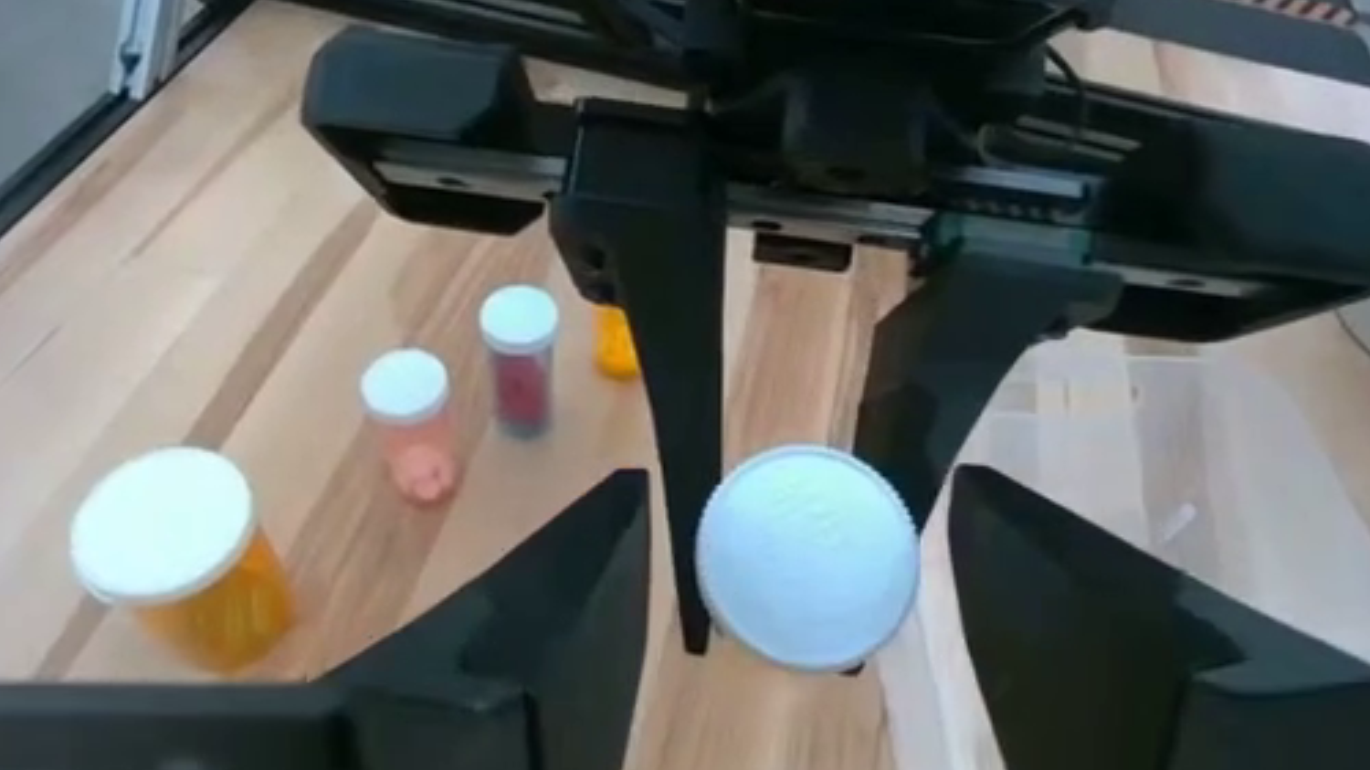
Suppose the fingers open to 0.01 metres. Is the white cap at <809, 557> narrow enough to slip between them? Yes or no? no
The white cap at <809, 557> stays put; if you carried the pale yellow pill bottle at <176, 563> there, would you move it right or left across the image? right
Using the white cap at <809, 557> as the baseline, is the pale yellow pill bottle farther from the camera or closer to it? farther
